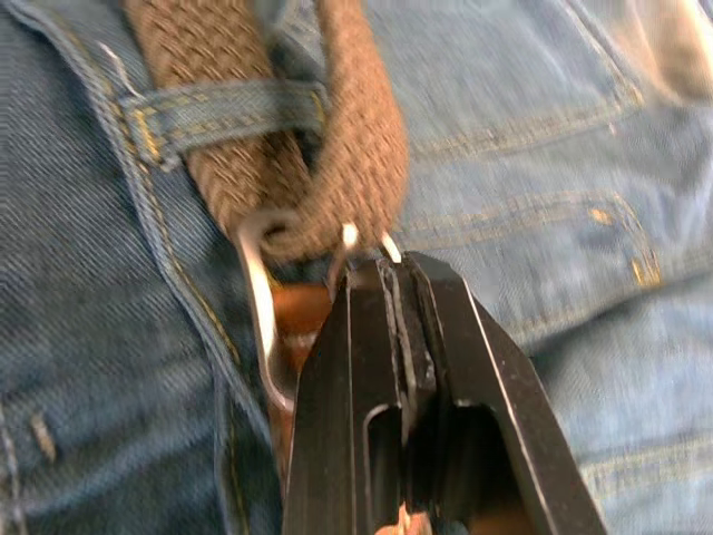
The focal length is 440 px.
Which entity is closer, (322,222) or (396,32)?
(322,222)

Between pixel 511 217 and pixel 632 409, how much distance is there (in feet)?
0.236

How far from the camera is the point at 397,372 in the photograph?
61 mm

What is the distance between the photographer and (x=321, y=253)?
100 mm

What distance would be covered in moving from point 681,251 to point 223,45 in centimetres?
19.2

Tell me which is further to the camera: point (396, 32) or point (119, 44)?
point (396, 32)

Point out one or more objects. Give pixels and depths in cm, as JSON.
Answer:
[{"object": "silver buckle", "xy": [257, 323], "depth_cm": 8.8}]

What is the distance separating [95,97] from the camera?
3.86 inches

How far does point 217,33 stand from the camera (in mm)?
108

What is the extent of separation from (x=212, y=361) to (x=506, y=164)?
12.4cm

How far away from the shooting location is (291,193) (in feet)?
0.349

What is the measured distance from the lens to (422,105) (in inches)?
6.26

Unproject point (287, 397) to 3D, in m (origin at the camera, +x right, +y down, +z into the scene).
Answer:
(-0.012, 0.026, 0.081)

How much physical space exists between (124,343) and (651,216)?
0.198m

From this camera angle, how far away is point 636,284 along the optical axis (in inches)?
6.43

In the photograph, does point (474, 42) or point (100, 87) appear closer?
point (100, 87)

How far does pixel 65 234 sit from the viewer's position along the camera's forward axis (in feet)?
0.302

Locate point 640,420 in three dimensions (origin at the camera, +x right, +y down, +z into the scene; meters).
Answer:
(0.092, 0.052, 0.139)
